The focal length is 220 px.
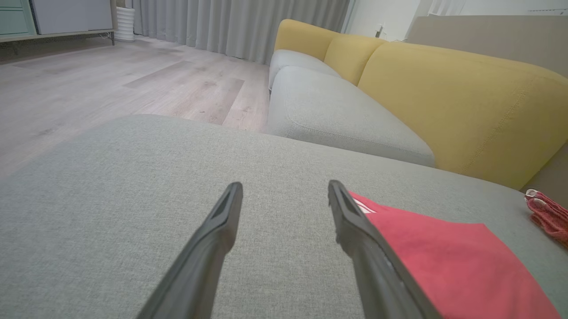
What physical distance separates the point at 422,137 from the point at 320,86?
506mm

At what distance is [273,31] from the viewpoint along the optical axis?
3.25 metres

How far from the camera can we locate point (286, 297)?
0.604 ft

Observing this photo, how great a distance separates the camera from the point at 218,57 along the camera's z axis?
10.076 ft

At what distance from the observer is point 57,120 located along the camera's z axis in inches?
37.30

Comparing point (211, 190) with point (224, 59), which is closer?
point (211, 190)

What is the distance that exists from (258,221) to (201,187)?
86 mm

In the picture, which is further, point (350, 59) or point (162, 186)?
point (350, 59)

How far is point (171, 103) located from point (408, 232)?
150.8cm

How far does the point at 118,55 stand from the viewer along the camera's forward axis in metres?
2.06

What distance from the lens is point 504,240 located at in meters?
0.31

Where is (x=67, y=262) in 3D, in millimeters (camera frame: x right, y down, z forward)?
(-176, 77, 167)

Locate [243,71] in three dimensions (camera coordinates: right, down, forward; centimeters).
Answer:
(-49.6, -119.7, 264.7)

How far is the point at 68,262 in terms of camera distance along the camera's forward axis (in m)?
0.17

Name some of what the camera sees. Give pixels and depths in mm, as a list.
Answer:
- yellow backrest [466,97]: 719 mm

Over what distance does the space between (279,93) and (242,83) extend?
53.69 inches

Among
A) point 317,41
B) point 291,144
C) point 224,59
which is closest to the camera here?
point 291,144

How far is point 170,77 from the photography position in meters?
1.83
